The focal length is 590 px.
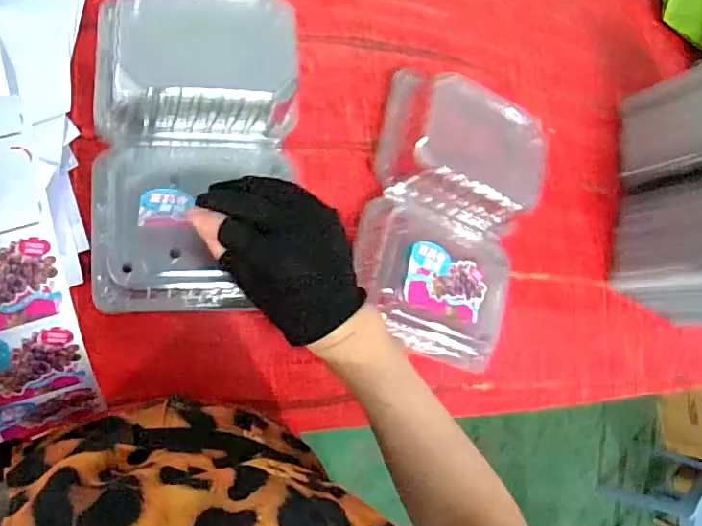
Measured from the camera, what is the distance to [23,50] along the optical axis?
0.492 metres

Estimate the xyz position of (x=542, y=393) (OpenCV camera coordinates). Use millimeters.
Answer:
(246, 154, 706)

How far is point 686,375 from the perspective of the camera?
0.853 metres

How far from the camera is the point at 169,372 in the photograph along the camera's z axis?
52.4 cm

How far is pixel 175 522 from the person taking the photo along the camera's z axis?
227 mm

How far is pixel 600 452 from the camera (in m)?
2.132

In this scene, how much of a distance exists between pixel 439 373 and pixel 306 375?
166mm

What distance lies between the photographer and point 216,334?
553 mm

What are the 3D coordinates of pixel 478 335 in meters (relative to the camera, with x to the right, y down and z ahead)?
(0.137, 0.073, 0.616)

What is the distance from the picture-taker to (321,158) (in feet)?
2.054

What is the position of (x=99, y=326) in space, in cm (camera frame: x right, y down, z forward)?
(-23.6, 5.6, 51.7)

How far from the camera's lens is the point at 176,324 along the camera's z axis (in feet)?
1.776

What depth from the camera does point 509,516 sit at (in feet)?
1.313
